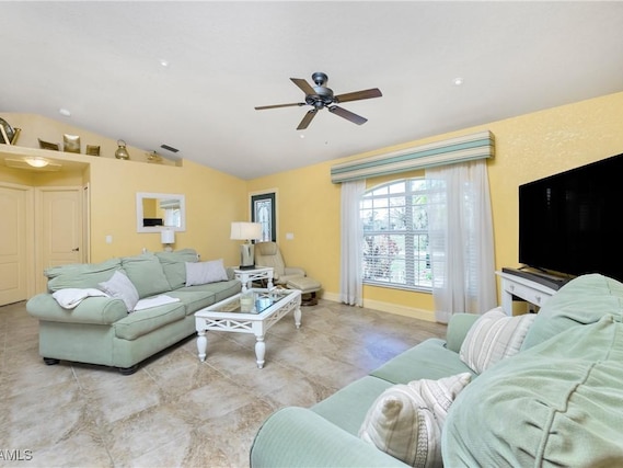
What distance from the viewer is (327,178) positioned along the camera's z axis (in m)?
4.71

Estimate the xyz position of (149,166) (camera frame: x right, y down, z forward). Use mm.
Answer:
(-2818, -1176, 4860)

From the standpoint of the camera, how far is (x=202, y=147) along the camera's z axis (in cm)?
468

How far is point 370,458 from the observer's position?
66 cm

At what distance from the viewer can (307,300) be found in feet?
14.6

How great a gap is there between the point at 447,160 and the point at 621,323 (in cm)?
299

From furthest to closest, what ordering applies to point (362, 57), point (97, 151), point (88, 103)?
point (97, 151), point (88, 103), point (362, 57)

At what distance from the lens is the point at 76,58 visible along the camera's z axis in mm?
2815

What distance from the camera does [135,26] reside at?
7.52 ft

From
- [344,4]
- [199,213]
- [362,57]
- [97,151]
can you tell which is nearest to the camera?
[344,4]

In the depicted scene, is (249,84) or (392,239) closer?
(249,84)

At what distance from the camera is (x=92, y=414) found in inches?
70.3

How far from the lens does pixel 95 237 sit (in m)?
4.38

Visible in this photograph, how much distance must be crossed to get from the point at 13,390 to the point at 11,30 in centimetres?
307

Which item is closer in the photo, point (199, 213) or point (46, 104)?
point (46, 104)

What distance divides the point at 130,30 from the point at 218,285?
9.09ft

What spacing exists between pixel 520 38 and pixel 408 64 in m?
0.75

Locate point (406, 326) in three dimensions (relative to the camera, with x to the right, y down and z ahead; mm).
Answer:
(1156, 1121, 3463)

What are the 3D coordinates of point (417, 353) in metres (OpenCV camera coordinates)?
(0.63, 0.71, 1.70)

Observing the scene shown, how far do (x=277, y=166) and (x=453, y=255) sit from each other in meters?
3.26

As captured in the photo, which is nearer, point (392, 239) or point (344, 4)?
point (344, 4)

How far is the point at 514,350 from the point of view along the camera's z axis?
3.81ft

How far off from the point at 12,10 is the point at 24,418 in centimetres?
310
